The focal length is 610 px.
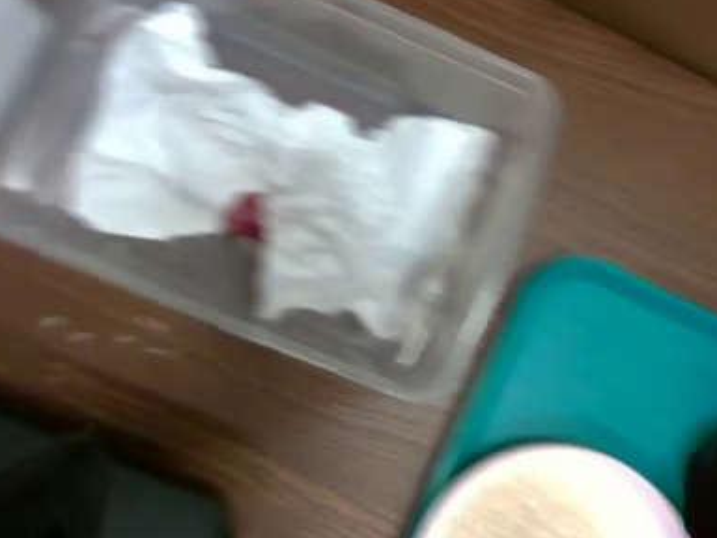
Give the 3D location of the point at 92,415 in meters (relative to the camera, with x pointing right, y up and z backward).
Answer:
(-0.168, -0.093, -0.399)

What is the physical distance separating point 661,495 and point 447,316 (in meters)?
0.19

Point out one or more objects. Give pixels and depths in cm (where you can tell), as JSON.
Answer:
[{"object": "red sachet", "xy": [245, 215], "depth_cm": 37.9}, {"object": "tub", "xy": [520, 195]}, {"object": "crumpled napkin", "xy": [305, 195], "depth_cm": 36.7}]

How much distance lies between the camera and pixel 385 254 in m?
0.40

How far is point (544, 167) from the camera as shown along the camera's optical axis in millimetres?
421

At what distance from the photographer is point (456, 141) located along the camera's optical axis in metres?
0.40

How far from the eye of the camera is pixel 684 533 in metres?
0.38

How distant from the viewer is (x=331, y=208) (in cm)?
37.4

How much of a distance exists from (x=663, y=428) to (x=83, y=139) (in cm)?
42.4

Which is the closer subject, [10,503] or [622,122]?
[10,503]

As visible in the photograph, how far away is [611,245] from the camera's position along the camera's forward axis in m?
0.42

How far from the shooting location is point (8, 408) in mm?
398

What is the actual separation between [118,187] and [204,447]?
172 mm

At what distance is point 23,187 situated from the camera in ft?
1.33

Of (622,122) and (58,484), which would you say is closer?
(58,484)

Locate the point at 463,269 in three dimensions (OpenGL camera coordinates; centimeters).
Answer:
(7.2, 0.0, -40.5)

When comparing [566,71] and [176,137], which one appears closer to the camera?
[176,137]

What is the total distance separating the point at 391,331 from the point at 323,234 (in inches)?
2.98
